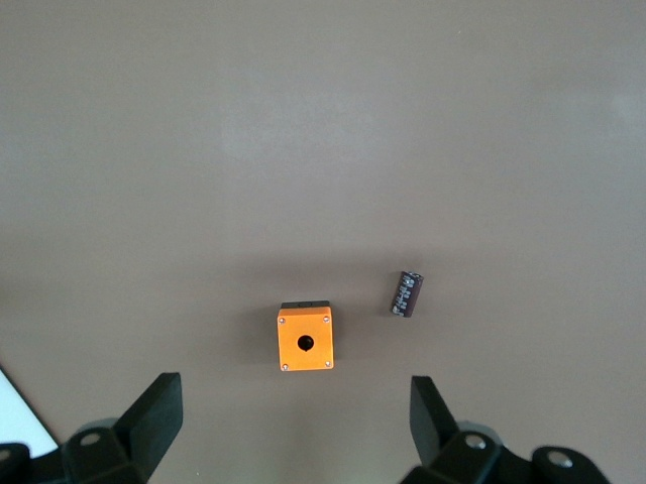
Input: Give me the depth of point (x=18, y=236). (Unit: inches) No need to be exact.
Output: About 22 inches
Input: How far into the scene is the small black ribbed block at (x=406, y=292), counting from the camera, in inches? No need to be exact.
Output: About 22 inches
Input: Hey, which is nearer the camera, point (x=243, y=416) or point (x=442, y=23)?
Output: Point (x=442, y=23)
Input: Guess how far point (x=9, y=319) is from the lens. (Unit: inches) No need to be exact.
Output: About 22 inches
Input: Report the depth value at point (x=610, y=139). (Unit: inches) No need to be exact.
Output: About 22 inches
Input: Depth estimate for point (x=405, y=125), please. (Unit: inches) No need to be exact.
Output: About 21 inches
